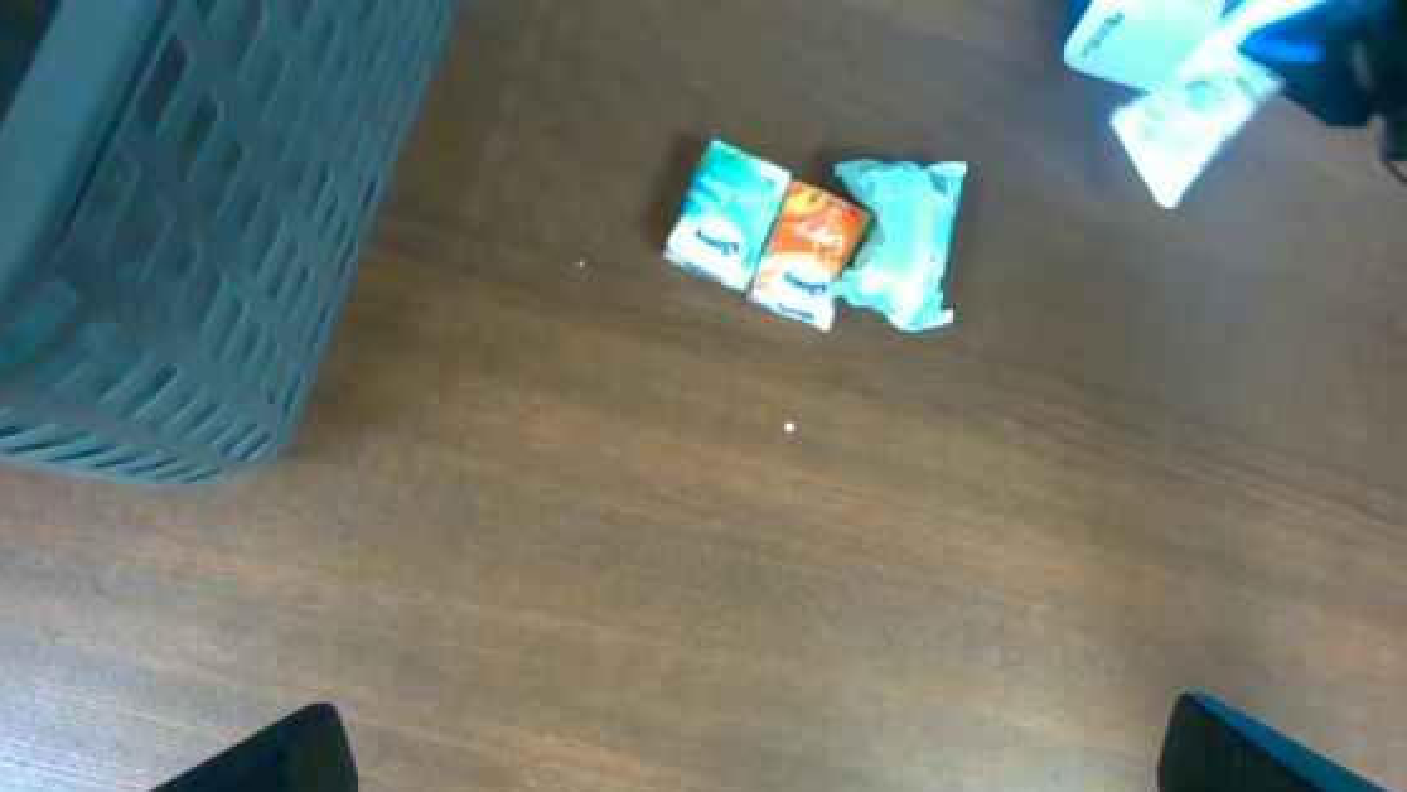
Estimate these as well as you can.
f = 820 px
[request] Can I get the width of the packet at <820, 225>?
[reply] The packet at <820, 225> measures 43 mm across.
[request] depth of the packet at <820, 225>
[reply] The z-distance from the camera to the packet at <820, 225> is 469 mm.
[request] What does the packet at <820, 225> measure lengthwise?
[reply] Along its longest axis, the packet at <820, 225> measures 75 mm.
